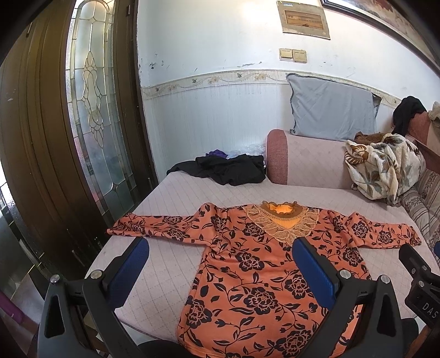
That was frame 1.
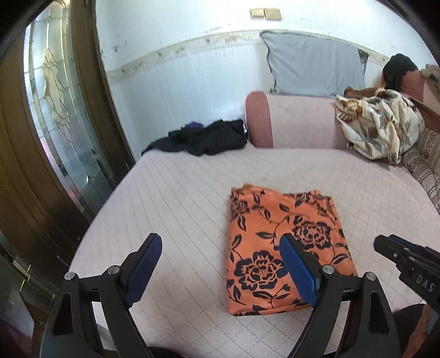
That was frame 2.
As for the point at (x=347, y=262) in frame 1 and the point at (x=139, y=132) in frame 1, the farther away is the point at (x=139, y=132) in frame 1.
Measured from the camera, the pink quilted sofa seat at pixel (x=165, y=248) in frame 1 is 0.483 metres away.
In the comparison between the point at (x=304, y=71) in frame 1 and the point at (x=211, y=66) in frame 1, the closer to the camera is the point at (x=304, y=71) in frame 1.
